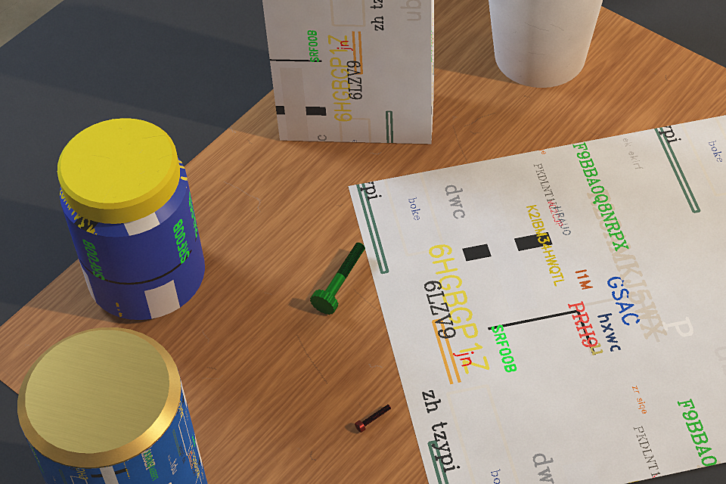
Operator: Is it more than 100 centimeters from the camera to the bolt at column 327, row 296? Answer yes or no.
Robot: no
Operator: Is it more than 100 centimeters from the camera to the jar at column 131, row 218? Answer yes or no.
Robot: no
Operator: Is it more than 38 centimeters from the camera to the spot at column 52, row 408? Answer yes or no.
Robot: yes
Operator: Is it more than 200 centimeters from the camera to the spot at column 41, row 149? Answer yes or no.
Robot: no
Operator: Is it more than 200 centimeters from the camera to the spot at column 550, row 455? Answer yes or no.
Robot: no
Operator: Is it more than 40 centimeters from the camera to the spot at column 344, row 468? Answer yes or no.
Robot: yes
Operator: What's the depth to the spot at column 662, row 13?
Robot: The camera is 86.9 centimeters from the spot at column 662, row 13.
